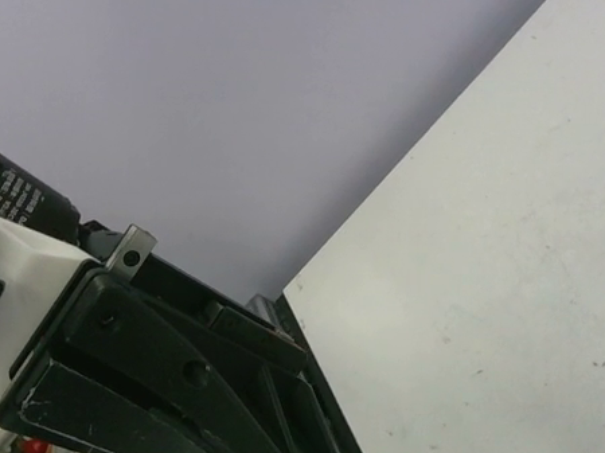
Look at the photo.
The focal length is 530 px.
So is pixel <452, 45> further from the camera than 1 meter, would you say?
No.
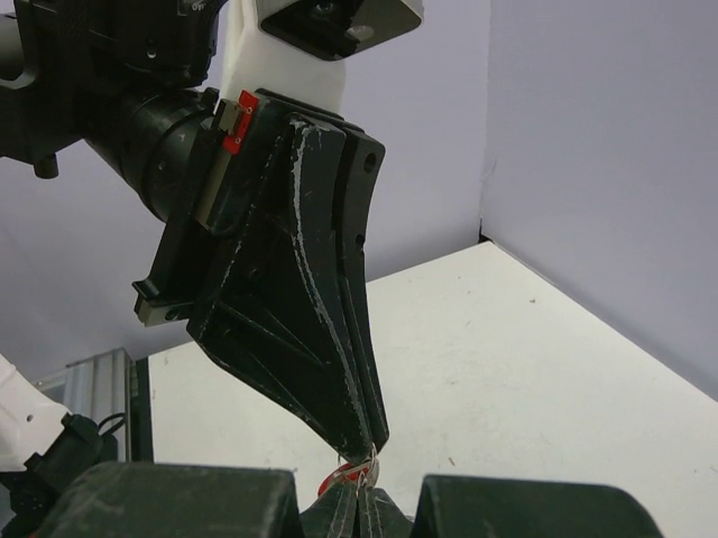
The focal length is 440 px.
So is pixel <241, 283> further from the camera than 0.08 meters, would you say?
Yes.
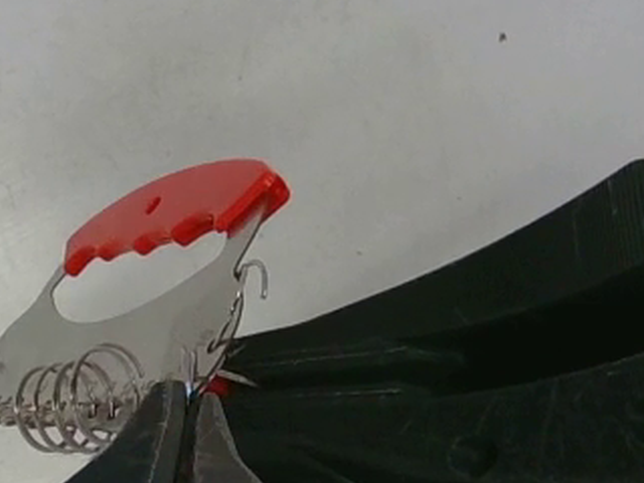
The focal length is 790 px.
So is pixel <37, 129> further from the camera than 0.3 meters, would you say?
Yes.
